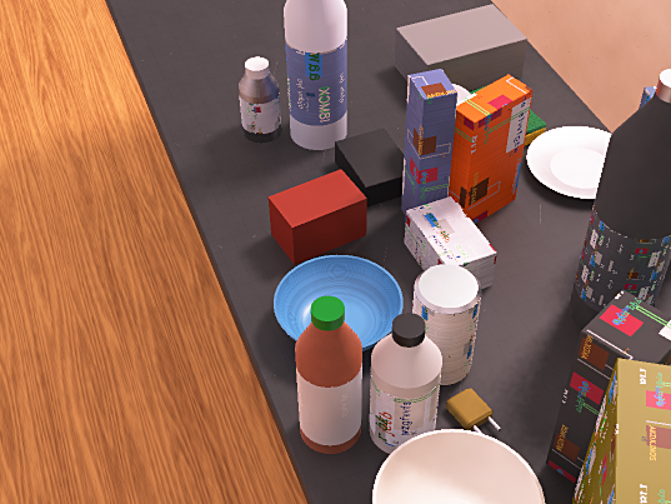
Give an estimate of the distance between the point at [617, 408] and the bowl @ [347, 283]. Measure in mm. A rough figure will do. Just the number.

429

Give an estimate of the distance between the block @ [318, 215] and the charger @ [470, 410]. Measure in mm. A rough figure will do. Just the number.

289

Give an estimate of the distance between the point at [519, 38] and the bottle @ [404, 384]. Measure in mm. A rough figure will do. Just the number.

662

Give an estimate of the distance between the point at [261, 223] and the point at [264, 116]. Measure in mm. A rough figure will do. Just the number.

161

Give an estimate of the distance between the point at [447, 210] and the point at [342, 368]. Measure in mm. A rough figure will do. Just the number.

323

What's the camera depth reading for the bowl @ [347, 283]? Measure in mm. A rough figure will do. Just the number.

1113

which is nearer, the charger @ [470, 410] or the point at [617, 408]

point at [617, 408]

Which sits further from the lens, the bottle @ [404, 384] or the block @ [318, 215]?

block

